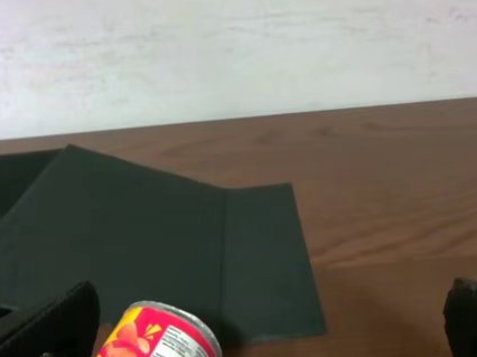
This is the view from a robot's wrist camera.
1. The gripper should point straight at the can at (x=161, y=344). How far must it move in each in-plane direction?
left 5.6 centimetres; down 9.1 centimetres
2. The can at (x=161, y=344) — how far ahead of the fingertips along the approach axis?
6.5 centimetres
